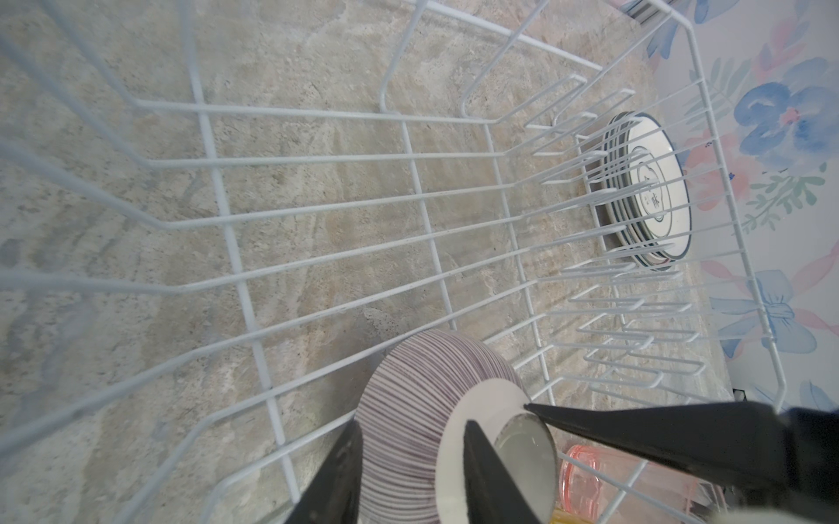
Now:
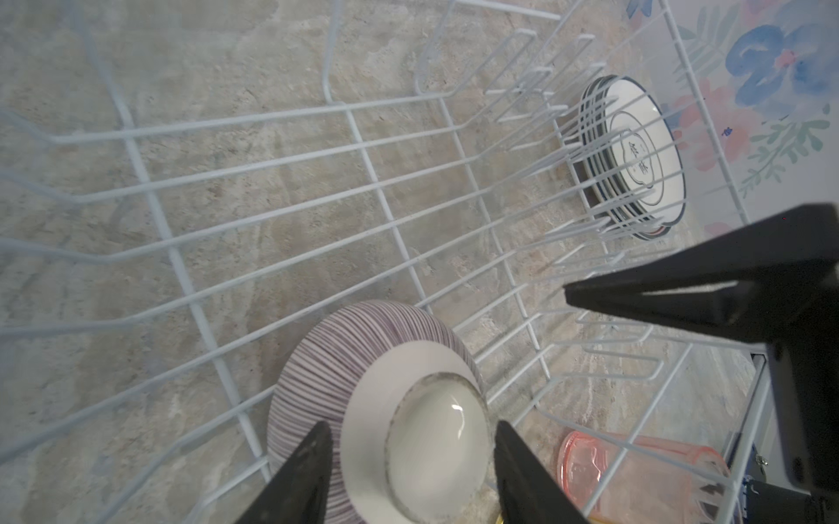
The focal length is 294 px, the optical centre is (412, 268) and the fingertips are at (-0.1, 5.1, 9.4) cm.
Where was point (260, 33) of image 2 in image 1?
[327, 32]
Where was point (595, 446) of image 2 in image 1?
[594, 458]
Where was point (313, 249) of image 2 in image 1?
[361, 246]
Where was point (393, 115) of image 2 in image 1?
[440, 130]
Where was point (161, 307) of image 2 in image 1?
[218, 279]
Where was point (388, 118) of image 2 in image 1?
[436, 132]
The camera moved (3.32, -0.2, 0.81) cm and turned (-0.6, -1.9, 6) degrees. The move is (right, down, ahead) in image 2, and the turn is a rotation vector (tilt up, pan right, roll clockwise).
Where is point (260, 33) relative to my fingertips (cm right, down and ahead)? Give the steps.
In image 1: (327, 32)
Lens distortion: small
Corrected for the turn = (327, 32) rotated by (0.6, 1.9, -6) degrees = (313, 39)
Parallax in x = 313 - 260 = 53 px
Pixels from centre = 313 - 412 = -99 px
Depth = (focal length * move right - pixels from centre * move ahead) / parallax = (294 * 3.32 - (-99) * 0.81) / 53 = (976.08 - (-80.19)) / 53 = 1056.27 / 53 = 19.9 cm
Right of the camera ≈ -10.3 cm
Down from the camera ≈ -14.9 cm
From the fingertips = (right, down, depth) - fingertips = (-10.3, -14.9, 19.9) - (-0.1, 5.1, 9.4) = (-10.2, -20.0, 10.5) cm
Between the fingers? no
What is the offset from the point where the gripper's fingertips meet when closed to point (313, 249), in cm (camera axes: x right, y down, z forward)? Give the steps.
In image 1: (361, 246)
Lens distortion: small
Corrected for the turn = (361, 246) rotated by (0.6, 1.9, -6) degrees = (369, 248)
Parallax in x = 369 - 313 = 56 px
Pixels from centre = 369 - 412 = -43 px
Depth = (focal length * move right - pixels from centre * move ahead) / parallax = (294 * 3.32 - (-43) * 0.81) / 56 = (976.08 - (-34.83)) / 56 = 1010.91 / 56 = 18.1 cm
Right of the camera = (x - centre x) * depth / focal length = (313 - 412) * 18.1 / 294 = -6.1 cm
Down from the camera = (y - centre y) * depth / focal length = (249 - 268) * 18.1 / 294 = -1.2 cm
From the fingertips = (right, down, depth) - fingertips = (-6.1, -1.2, 18.1) - (-0.1, 5.1, 9.4) = (-6.0, -6.3, 8.7) cm
Between the fingers? no
